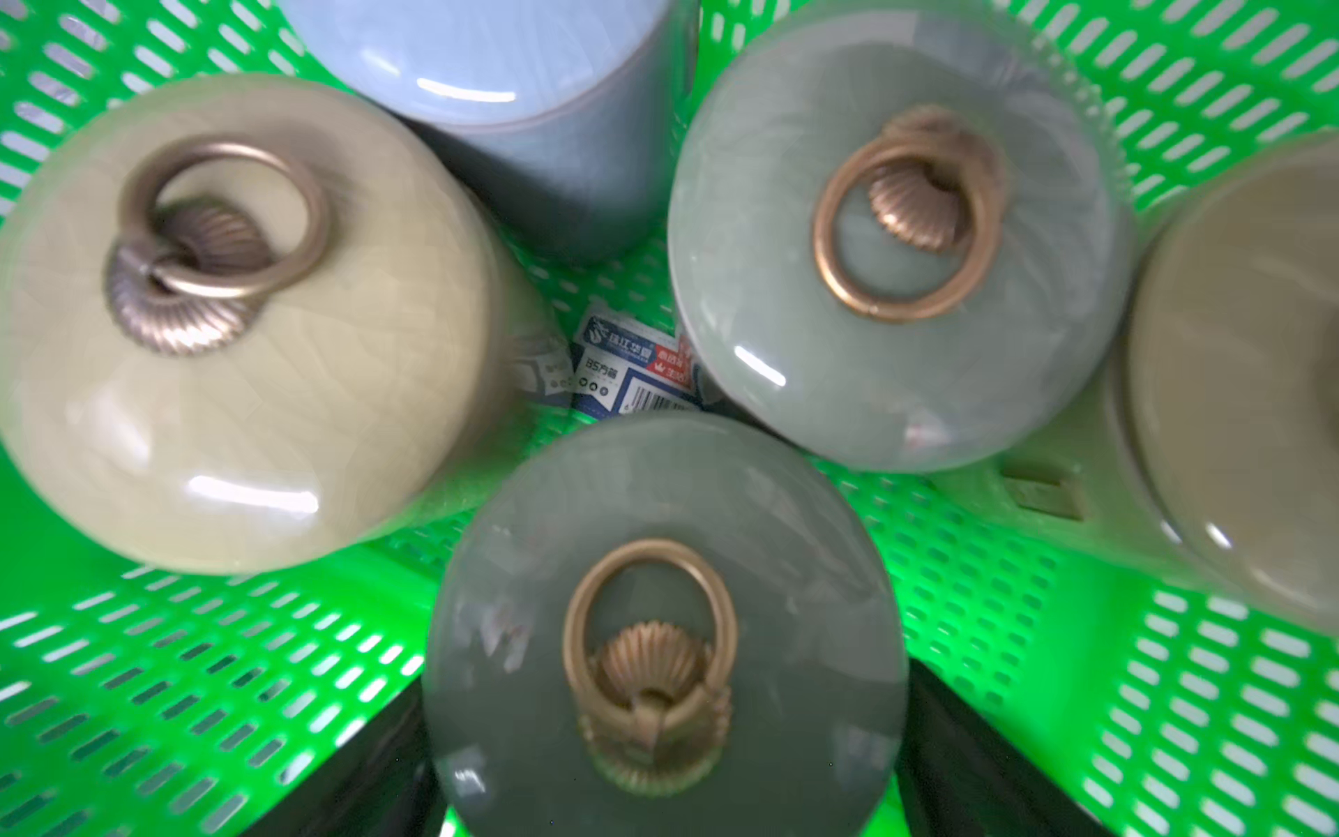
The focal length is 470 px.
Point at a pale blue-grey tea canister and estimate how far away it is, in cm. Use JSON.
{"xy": [541, 91], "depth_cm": 8.0}
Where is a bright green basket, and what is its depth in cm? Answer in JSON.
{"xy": [183, 692], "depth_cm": 10.5}
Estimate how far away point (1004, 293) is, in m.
0.069
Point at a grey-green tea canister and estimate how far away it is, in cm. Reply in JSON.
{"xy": [904, 219], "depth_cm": 6.7}
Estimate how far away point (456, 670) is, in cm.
6.8
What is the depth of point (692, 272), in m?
0.077
